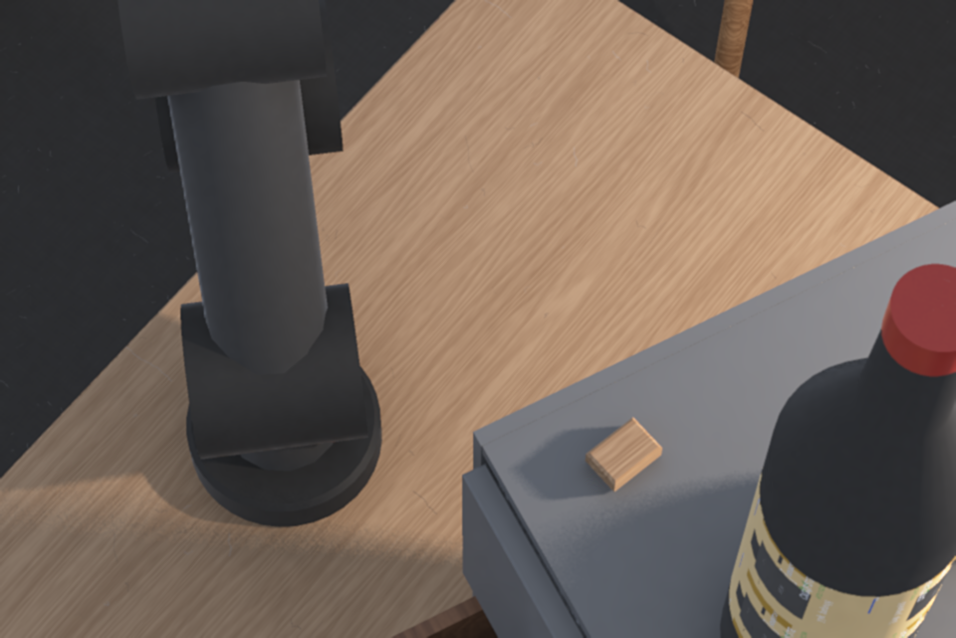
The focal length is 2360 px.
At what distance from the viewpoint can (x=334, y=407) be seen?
58.17 inches

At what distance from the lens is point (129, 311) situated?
249.1 cm

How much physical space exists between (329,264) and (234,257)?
27.1 centimetres

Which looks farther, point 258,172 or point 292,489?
point 292,489

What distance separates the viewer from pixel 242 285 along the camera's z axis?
4.659ft

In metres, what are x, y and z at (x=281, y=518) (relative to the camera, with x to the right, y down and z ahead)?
(-0.131, 0.133, 1.569)

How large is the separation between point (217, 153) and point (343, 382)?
188 mm

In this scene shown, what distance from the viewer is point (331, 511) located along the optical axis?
1581 millimetres

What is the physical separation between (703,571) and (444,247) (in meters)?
0.713

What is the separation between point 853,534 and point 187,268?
69.93 inches

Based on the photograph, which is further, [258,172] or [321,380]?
[321,380]

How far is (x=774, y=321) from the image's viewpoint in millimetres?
1050

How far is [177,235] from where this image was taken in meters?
2.532

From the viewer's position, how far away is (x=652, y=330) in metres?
1.653

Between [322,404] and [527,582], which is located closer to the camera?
[527,582]

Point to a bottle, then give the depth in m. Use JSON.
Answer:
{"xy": [858, 485], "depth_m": 0.783}

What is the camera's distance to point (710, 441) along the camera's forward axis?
1024 mm

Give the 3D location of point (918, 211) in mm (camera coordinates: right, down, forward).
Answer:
(316, -77, 1696)
